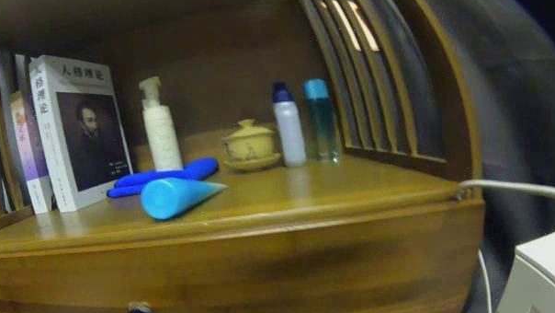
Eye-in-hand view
How far off is pixel 164,305 from whoever took this picture? About 185 mm from the camera.
What's the distance from my viewpoint to pixel 141,259? It's 186 mm away.
Work out how far pixel 19,216 is from the camera's viewpoint. 314 mm or so.
What is the direct line distance between pixel 285,144 and pixel 103,206? That's roughly 268 mm.
Report the point-to-point distance between pixel 244,63 and pixel 164,305. Close to 499 mm.
Estimate the camera's range to pixel 279,237. I'd say 192 mm.
For the log: distance between pixel 19,216 and pixel 141,259? Best guess: 304 mm.
